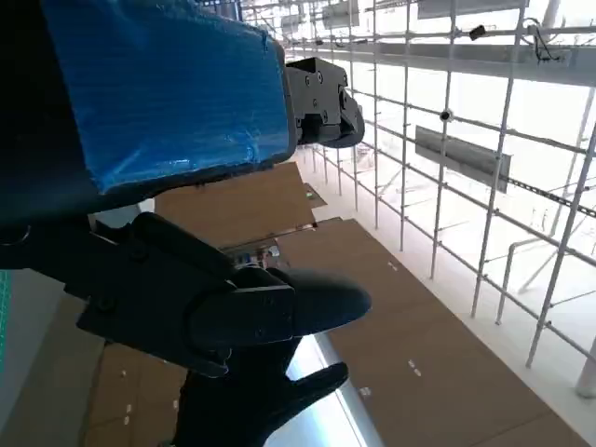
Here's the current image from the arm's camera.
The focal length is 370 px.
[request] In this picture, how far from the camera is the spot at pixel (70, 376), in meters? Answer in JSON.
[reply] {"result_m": 1.925}
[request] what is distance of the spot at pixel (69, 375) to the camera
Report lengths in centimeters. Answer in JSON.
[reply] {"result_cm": 191.7}
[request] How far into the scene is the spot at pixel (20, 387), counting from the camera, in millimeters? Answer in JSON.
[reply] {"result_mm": 1533}
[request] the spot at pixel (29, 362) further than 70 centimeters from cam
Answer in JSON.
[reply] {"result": true}
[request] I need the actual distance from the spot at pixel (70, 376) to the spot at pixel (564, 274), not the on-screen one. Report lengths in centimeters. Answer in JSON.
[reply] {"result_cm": 307.7}
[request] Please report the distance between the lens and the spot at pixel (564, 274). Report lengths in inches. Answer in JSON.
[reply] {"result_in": 95.2}
